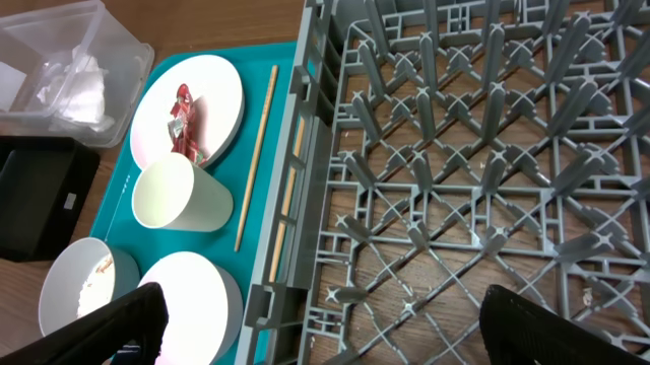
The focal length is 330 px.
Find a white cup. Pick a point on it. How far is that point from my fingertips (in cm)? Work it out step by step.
Where the fingertips would meet: pixel (321, 301), depth ~ 9.5 cm
White cup: pixel (181, 202), depth ~ 31.9 cm
Forward = object depth - fingertip depth = 31.9 - 9.5 = 22.4 cm
Right of the fingertips ~ -13.6 cm
Down from the fingertips ~ -1.4 cm
Straight-line distance = sqrt(forward**2 + right**2 + down**2) = sqrt(22.4**2 + (-13.6)**2 + (-1.4)**2) = 26.2 cm
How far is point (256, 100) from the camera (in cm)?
43.0
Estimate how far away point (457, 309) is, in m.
0.273
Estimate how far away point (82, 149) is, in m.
0.486
